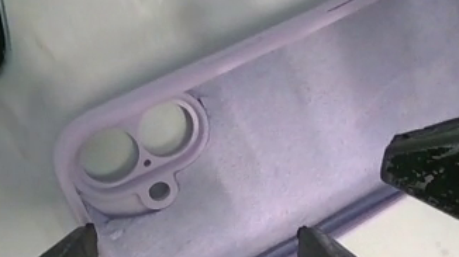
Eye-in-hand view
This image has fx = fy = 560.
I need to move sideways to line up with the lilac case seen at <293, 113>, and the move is 3.1 cm right.
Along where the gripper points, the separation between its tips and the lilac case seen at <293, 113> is 3.9 cm.
